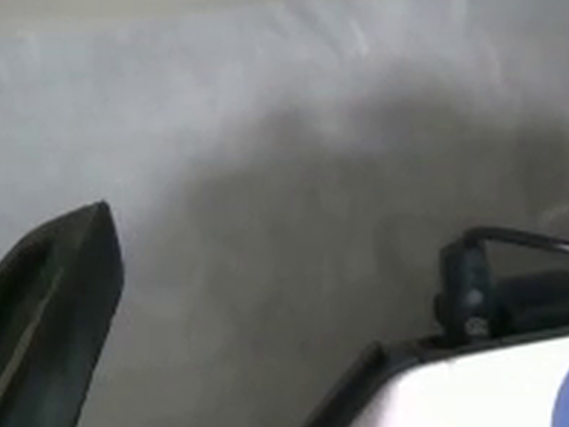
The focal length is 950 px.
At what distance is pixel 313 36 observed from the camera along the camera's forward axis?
0.656m

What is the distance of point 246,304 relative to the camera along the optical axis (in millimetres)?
666

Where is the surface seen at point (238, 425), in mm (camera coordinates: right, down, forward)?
(-31, 153, 672)

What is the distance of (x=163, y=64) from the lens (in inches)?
25.75

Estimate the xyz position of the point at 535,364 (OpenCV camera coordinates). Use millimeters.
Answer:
(118, 71, 423)

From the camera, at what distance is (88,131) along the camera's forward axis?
65.6 centimetres

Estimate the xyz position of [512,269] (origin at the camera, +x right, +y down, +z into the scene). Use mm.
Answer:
(123, 31, 493)

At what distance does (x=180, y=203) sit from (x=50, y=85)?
114mm

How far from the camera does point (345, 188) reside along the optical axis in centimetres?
66.2

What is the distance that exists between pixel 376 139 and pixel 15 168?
243mm

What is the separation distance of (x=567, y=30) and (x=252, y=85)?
0.226 meters

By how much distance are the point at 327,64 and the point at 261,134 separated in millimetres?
66

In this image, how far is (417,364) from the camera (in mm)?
426

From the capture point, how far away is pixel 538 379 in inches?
16.65

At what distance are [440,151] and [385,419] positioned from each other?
0.282 metres

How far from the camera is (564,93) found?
66.2cm

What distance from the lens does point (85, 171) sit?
2.158 ft
